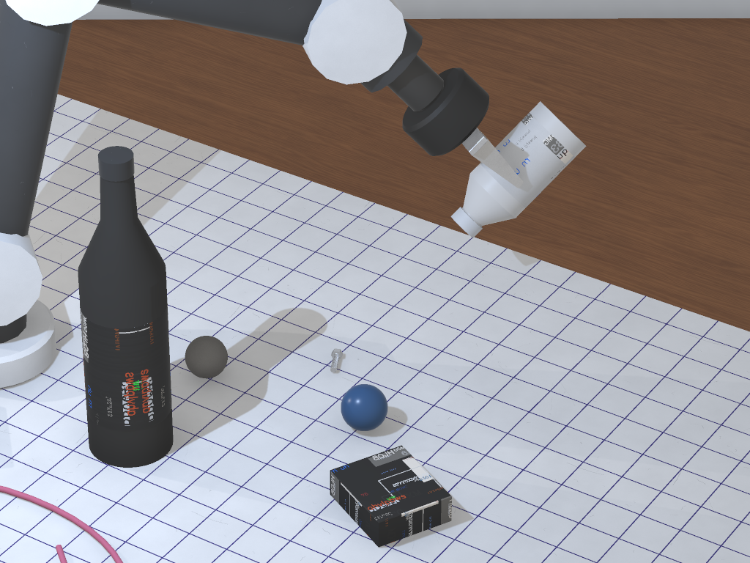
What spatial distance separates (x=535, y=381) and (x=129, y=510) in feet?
1.35

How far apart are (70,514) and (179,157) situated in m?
0.61

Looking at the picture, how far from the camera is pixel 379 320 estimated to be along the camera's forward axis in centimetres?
264.6

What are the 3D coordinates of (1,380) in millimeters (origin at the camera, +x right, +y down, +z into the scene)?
(-345, 92, 2539)

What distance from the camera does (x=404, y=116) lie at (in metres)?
2.62

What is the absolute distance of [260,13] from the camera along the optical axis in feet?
8.13

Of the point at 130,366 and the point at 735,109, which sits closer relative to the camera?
the point at 130,366

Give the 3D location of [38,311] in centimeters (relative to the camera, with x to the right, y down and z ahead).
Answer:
(-31.7, 2.9, 259.2)

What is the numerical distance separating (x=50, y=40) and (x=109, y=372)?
293 mm

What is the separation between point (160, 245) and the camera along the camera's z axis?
2.75 metres

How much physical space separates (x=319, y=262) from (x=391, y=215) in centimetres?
11.3

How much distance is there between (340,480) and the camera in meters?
2.39

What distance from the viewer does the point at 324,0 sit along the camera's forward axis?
2.51 m

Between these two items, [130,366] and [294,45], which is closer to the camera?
[130,366]

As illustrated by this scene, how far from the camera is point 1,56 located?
94.50 inches

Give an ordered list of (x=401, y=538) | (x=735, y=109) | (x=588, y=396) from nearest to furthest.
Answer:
1. (x=401, y=538)
2. (x=588, y=396)
3. (x=735, y=109)

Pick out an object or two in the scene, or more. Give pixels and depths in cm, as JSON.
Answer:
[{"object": "bolt", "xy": [335, 359], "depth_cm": 257.8}, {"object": "ball", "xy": [206, 357], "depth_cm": 253.8}]

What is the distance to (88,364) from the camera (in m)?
2.41
